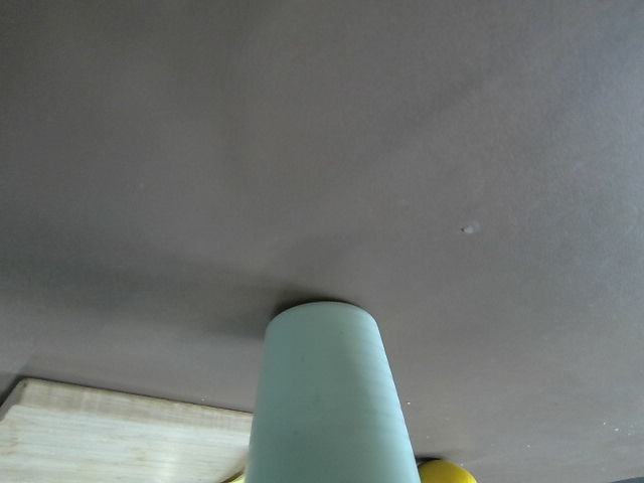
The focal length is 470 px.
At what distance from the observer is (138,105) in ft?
0.432

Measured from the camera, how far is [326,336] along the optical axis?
205mm

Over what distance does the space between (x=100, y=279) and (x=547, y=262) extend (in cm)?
19.8

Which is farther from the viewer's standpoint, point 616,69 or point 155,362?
point 155,362

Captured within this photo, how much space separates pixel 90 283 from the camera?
201 millimetres

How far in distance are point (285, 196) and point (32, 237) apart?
9.7 centimetres

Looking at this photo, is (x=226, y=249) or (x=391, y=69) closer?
(x=391, y=69)

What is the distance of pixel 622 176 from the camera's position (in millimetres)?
168

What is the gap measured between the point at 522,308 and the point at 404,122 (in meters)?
0.150

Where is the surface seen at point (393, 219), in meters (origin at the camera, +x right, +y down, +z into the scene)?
(0.027, -0.008, 0.180)

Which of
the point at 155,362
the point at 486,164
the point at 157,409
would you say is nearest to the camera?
the point at 486,164

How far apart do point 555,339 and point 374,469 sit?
170 mm

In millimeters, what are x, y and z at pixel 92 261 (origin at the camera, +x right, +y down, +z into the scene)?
(-94, 9, 189)

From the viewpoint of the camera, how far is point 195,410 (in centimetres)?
32.6

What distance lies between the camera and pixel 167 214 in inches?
6.66

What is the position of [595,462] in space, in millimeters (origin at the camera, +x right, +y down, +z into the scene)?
(356, 291, 606)

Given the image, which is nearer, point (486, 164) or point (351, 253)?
point (486, 164)

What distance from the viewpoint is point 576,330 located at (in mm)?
272

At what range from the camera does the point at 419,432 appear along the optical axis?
42.9 centimetres

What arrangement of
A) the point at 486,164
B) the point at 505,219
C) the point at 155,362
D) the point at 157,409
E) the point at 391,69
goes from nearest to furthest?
the point at 391,69 < the point at 486,164 < the point at 505,219 < the point at 155,362 < the point at 157,409

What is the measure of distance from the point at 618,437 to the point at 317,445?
479 millimetres

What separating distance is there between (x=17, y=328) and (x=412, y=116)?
8.41 inches

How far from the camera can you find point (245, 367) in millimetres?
285
